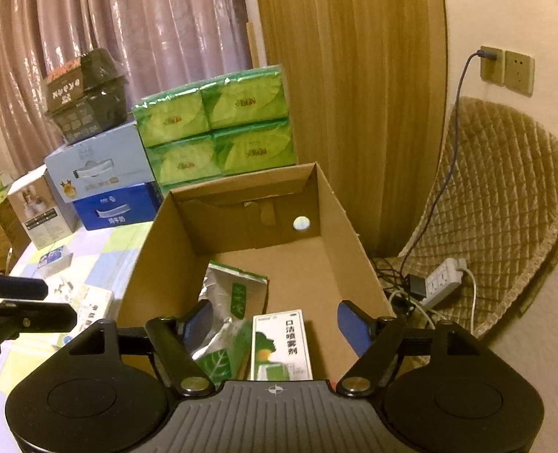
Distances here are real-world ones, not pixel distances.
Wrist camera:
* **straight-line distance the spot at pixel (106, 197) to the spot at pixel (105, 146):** 12.4 centimeters
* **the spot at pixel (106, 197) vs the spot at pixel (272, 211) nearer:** the spot at pixel (272, 211)
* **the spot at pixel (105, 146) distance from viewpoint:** 44.9 centimeters
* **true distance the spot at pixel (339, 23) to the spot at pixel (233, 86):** 35.7 centimeters
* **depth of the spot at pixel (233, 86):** 39.8 centimeters
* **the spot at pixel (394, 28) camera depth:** 51.9 centimeters
